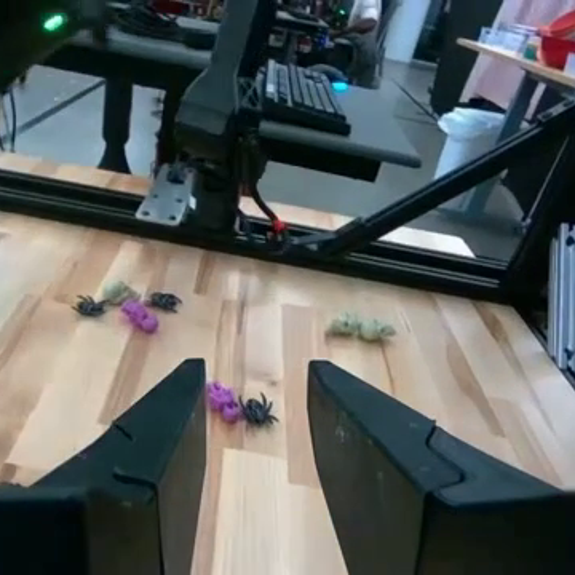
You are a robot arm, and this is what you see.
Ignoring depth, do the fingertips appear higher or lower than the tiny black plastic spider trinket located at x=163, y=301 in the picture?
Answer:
lower
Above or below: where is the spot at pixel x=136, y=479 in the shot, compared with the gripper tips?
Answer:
below
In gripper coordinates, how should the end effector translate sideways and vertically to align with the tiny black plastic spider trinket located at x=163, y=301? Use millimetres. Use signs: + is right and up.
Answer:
-56, -116
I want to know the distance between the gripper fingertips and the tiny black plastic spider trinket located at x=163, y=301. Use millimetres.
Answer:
373
